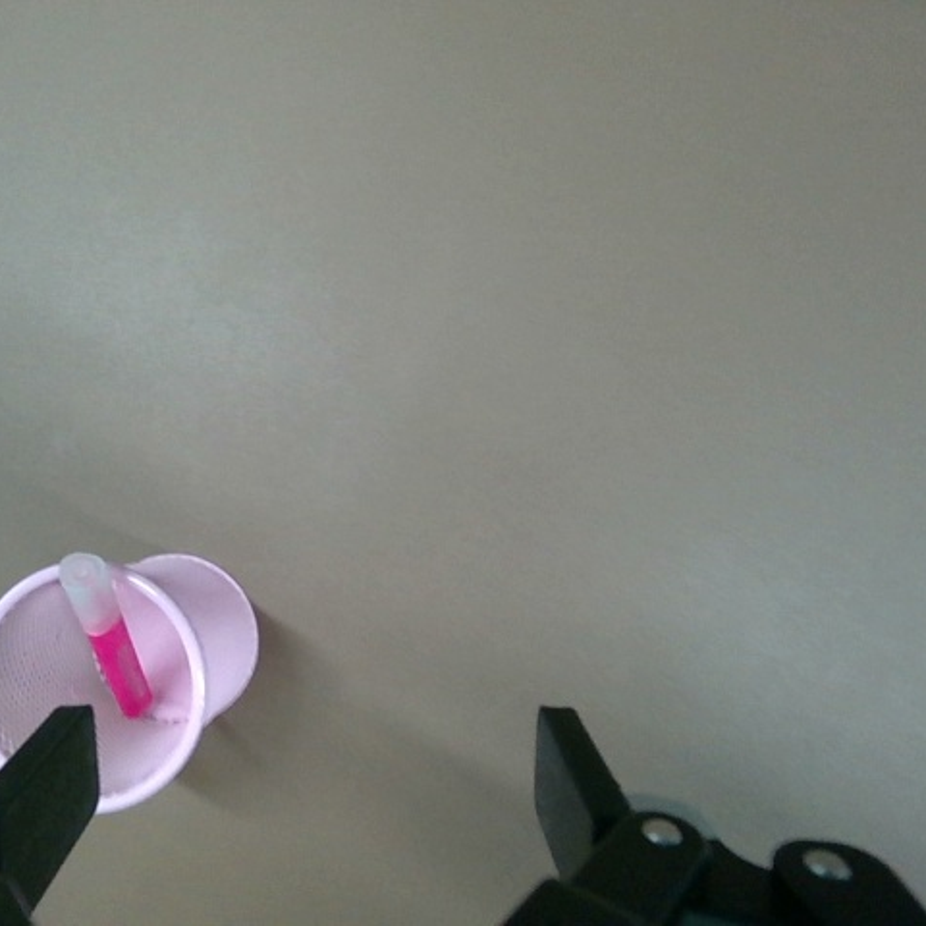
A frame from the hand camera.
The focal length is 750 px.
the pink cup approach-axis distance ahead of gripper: 13 centimetres
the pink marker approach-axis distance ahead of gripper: 9 centimetres
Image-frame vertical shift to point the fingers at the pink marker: up
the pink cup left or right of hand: left
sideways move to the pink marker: left: 9 centimetres
